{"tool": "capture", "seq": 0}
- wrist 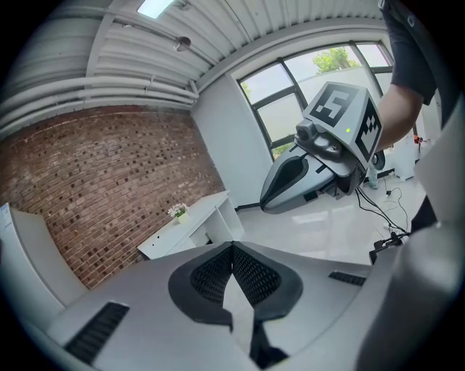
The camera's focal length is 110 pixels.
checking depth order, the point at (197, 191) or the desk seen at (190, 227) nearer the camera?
Closer: the desk seen at (190, 227)
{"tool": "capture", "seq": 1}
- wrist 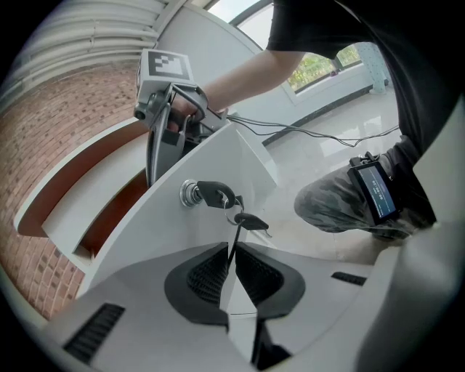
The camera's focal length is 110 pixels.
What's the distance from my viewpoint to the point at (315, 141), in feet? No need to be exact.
The point at (315, 141) sits about 3 feet away.
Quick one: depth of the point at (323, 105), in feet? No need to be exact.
4 feet.
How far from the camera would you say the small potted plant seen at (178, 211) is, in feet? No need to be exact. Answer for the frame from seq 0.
I'd say 3 feet.
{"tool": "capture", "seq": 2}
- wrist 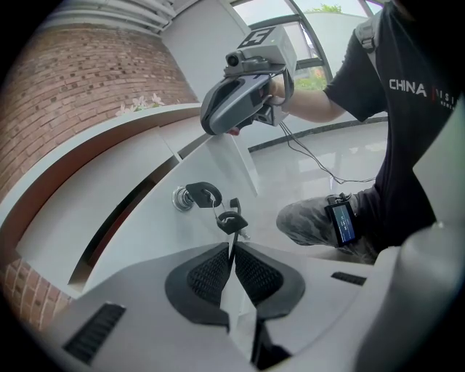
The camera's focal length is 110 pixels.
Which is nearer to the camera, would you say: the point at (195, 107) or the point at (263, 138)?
The point at (195, 107) is closest.
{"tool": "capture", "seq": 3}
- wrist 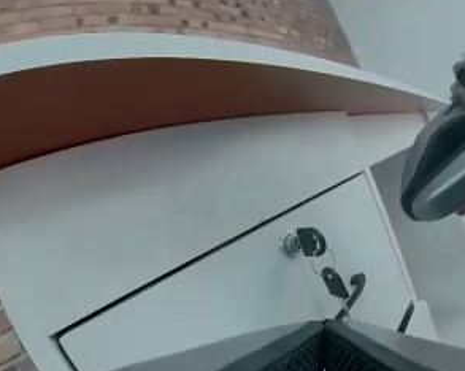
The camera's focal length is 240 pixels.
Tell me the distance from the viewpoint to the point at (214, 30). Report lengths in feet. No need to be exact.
I'd say 3 feet.
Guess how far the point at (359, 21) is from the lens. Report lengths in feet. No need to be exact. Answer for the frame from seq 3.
About 5 feet.
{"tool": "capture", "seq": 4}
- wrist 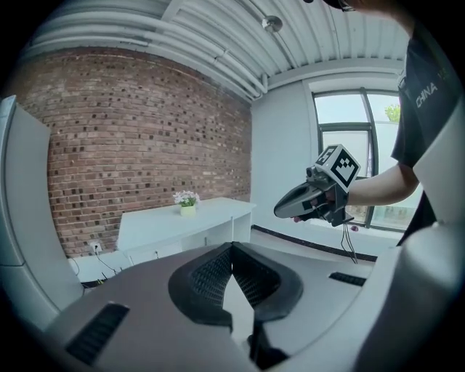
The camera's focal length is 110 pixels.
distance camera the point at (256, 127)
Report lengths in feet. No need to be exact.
6 feet.
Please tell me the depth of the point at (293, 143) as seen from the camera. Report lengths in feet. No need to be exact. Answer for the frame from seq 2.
Roughly 5 feet from the viewpoint.
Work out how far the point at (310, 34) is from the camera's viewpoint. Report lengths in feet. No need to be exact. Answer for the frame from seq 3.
4 feet.
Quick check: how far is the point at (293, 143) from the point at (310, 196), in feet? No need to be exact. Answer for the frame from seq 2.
Just about 3 feet.
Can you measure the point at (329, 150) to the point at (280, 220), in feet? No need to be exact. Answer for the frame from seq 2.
Approximately 4 feet.
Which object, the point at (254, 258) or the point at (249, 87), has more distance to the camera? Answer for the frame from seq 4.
The point at (249, 87), by depth.
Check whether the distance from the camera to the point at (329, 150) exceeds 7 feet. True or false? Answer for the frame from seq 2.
False
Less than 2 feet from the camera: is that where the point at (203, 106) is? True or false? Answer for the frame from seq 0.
False
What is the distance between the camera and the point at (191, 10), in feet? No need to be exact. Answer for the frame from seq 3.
I'd estimate 3 feet.
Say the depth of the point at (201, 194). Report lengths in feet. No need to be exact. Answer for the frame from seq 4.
The depth is 5 feet.
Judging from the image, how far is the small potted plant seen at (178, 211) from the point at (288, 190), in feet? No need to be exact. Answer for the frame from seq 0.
3 feet or so.
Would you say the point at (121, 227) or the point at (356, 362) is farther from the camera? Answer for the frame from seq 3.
That would be the point at (121, 227).
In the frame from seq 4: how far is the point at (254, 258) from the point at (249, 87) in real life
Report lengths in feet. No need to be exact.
I'd say 7 feet.
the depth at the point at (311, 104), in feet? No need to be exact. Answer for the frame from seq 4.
4 feet.
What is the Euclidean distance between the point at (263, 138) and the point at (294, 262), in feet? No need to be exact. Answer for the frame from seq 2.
Roughly 6 feet.
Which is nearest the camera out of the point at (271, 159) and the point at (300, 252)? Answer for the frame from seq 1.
the point at (300, 252)
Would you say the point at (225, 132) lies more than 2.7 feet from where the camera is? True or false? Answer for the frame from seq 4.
True
